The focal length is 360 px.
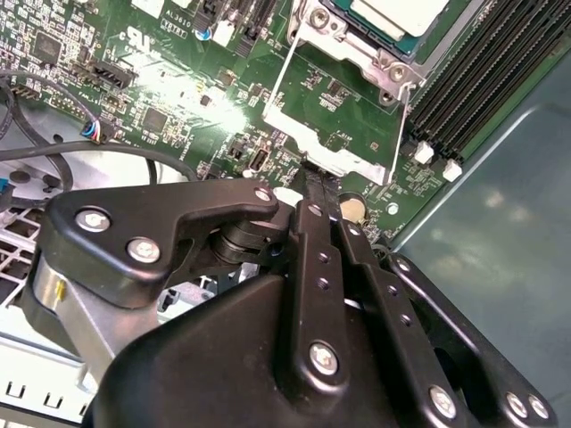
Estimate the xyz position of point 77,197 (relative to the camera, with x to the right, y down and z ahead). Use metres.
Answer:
(-0.044, -0.003, 0.074)

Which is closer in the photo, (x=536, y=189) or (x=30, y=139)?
(x=536, y=189)

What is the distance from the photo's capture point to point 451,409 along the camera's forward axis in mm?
64

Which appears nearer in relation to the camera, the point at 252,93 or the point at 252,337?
the point at 252,337

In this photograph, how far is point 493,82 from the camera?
0.18 meters

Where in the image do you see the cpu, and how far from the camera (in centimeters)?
[397, 13], 15.7 centimeters

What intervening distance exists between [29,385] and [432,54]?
10.29 inches

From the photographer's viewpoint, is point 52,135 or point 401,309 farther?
point 52,135

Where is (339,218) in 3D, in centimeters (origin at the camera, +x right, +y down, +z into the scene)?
(2.1, 0.2, 13.5)

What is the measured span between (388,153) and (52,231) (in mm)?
174

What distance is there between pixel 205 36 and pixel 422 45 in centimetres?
10.3

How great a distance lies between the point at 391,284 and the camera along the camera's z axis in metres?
0.10

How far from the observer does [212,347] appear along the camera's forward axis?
6.2 cm

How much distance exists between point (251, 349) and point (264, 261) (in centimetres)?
5.3

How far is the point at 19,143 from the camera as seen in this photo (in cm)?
19.9

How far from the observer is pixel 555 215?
0.14 meters

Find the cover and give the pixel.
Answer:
[348, 156]

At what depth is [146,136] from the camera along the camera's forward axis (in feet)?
0.64

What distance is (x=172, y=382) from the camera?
53 mm
